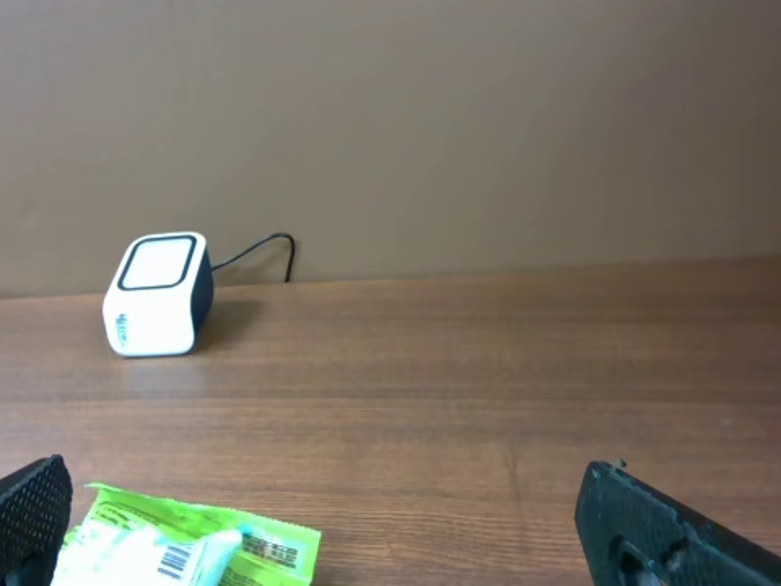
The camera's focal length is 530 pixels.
the green packet at (x=275, y=546) vertical displacement from fingertip boresight, wrist camera:
0.160 metres down.
the scanner at (x=158, y=293) fingertip range:
0.435 metres.
the green packet at (x=275, y=546) horizontal side vs hand:
Left.
